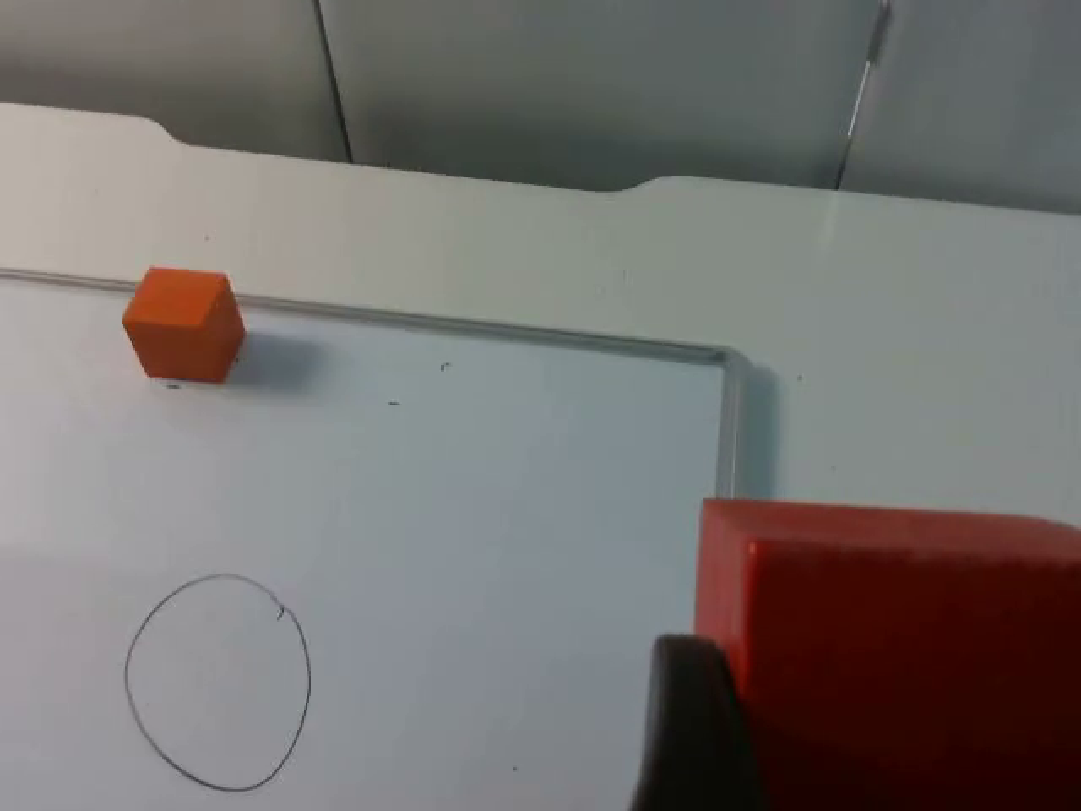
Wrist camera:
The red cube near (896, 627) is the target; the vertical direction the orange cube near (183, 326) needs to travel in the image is down.
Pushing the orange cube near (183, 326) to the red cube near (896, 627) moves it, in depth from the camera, closer
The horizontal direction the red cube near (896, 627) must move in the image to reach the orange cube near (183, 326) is left.
